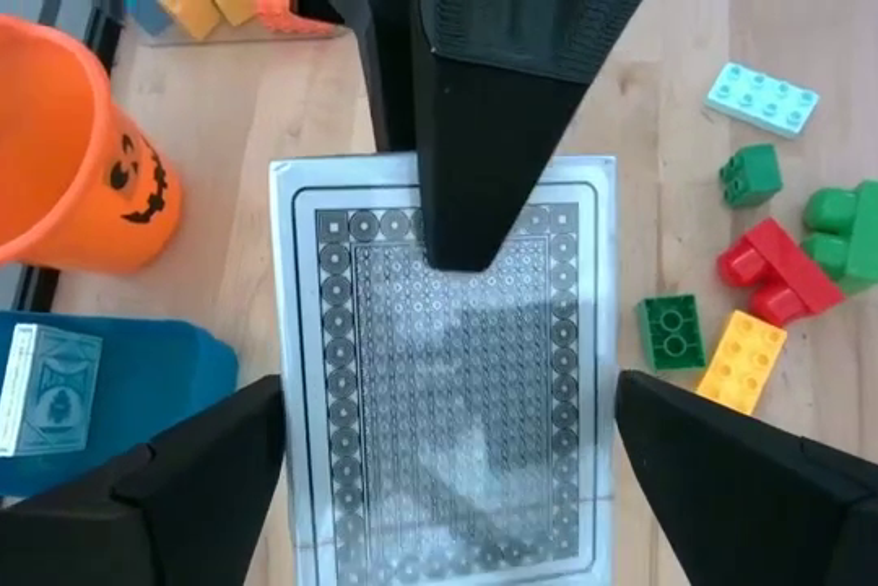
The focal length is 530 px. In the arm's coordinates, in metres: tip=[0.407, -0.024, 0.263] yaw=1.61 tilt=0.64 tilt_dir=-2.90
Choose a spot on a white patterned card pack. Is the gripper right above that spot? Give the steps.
White patterned card pack: pixel (446, 391)
Spot straight below the gripper: (449, 390)
Gap right in the picture ≈ 0.000 m
Gap up in the picture ≈ -0.001 m
Picture right, in the arm's axes = (cos(yaw), sin(yaw)) = (cos(1.61), sin(1.61)) = (-0.039, 0.999)
Picture up, in the arm's axes = (-sin(yaw), cos(yaw)) = (-0.999, -0.039)
Move = gap right × picture right + gap up × picture up = 0.000 × (-0.039, 0.999) + (-0.001) × (-0.999, -0.039) = (0.001, 0.000) m
Target = tip + move = (0.407, -0.024) + (0.001, 0.000) = (0.408, -0.024) m
Length of the move = √(0.001² + 0.000²) = 0.001 m
Lined up (within 0.02 m)? 0.001 < 0.02, so yes
